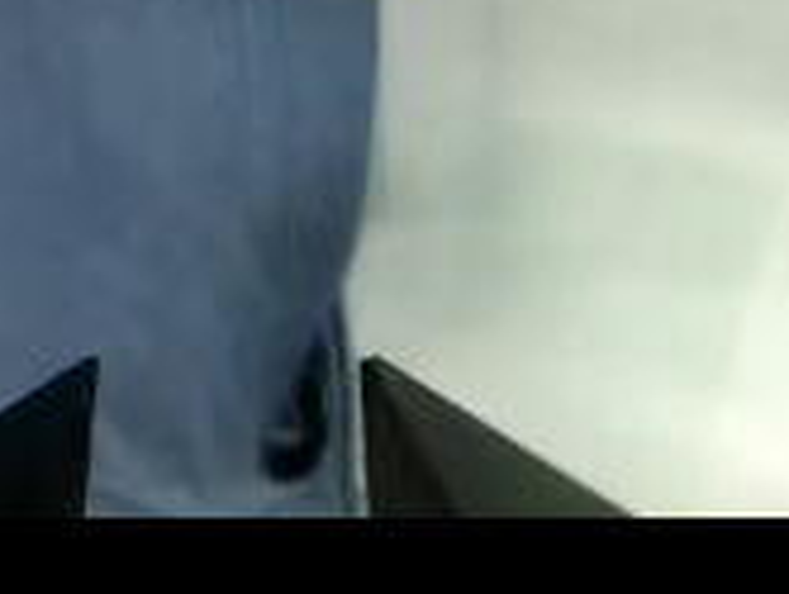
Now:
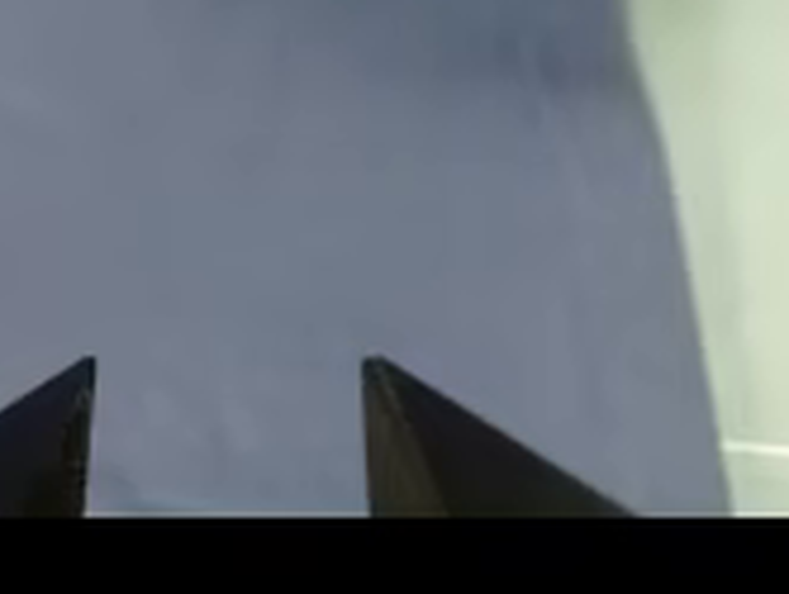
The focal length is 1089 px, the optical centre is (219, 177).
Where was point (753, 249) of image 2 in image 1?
out of view
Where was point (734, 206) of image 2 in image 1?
out of view
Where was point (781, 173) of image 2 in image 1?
out of view
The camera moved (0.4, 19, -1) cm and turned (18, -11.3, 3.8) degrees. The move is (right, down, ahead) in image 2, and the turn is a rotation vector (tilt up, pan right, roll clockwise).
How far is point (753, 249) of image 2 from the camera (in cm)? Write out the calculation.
Same point in image 1: out of view, so can't triangulate
Depth ≈ 20.4 cm
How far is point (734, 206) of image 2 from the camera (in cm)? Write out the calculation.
Same point in image 1: out of view, so can't triangulate
Depth ≈ 20.4 cm
